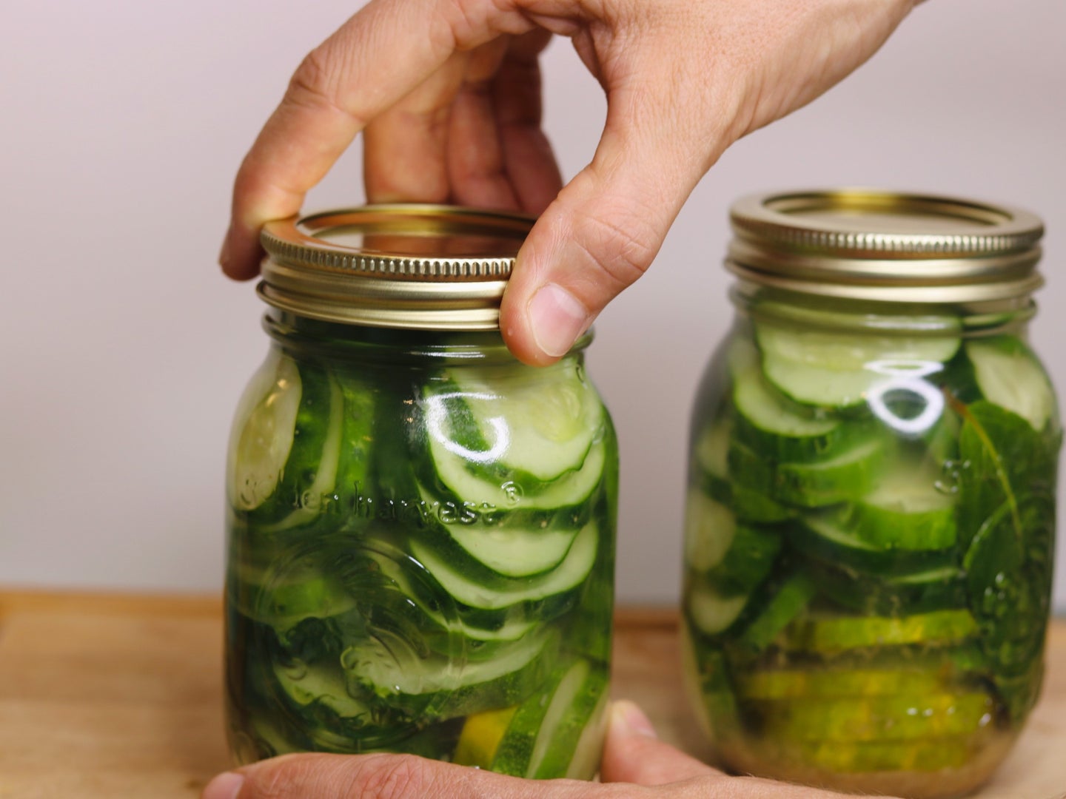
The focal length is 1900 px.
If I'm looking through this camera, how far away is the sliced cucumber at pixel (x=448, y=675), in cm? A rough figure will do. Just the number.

39

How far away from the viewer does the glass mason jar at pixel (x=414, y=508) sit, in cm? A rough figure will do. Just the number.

38

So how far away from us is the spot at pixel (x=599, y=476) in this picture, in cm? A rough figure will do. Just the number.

41

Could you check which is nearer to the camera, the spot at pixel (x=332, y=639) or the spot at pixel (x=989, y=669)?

spot at pixel (x=332, y=639)

